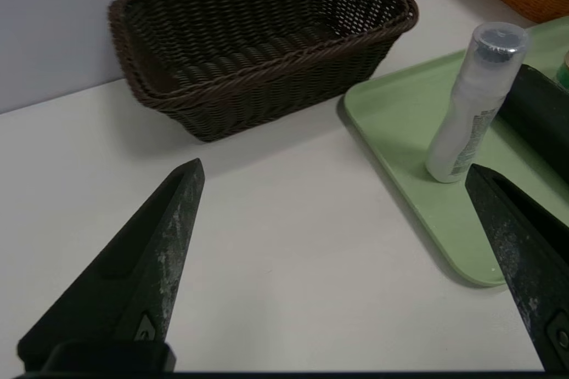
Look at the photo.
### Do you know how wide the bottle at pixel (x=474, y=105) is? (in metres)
About 0.038 m, judging by the image.

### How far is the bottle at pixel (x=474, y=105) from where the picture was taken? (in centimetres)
That's 26.8 cm.

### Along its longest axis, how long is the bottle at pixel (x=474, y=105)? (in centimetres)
It's 15.0 cm long.

